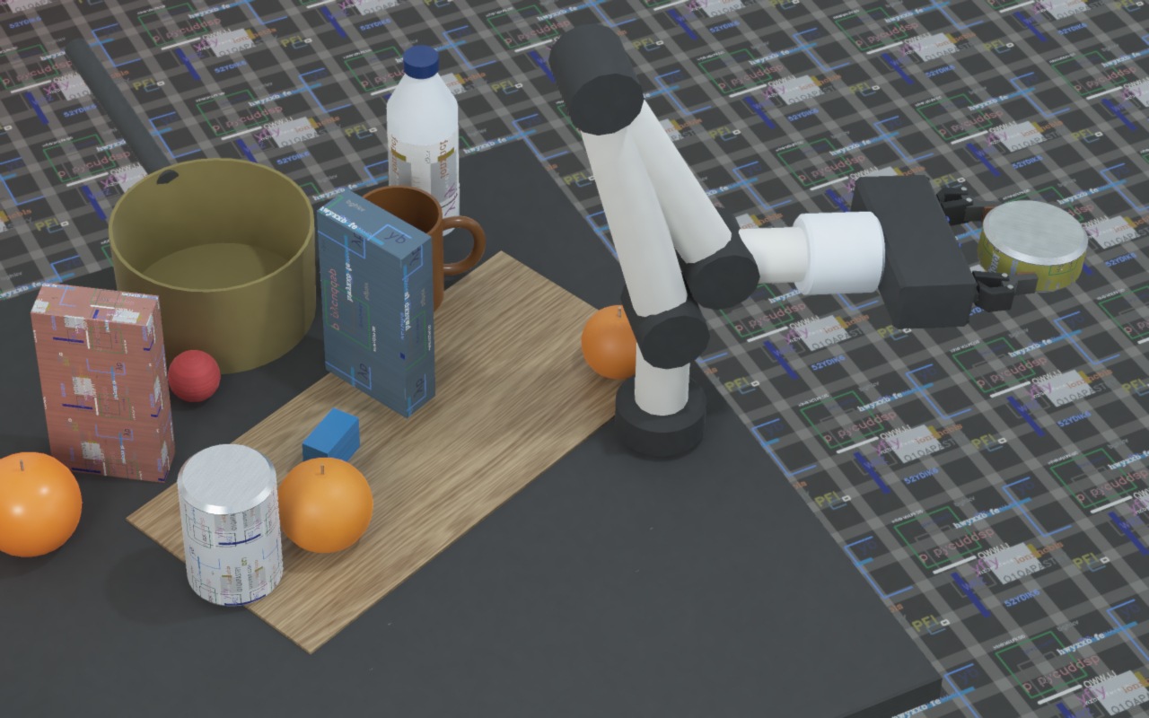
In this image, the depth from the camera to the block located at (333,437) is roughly 2.43 metres.
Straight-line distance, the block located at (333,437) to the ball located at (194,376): 0.14 metres.
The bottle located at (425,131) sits 2.57 metres from the camera.
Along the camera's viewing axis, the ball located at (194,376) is 2.48 metres out.
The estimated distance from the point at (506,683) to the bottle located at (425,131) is 0.53 metres.
